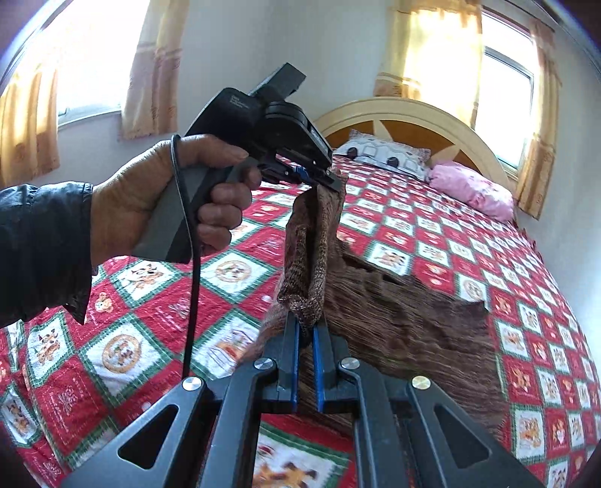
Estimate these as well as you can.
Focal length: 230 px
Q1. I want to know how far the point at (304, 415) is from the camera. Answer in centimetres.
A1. 16.2 centimetres

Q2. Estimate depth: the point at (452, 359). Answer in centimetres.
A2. 21.0 centimetres

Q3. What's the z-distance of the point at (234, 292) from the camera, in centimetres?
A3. 27.7 centimetres

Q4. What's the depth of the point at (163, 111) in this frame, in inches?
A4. 39.7 inches

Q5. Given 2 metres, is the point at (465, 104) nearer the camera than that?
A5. Yes

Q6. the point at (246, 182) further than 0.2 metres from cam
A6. No

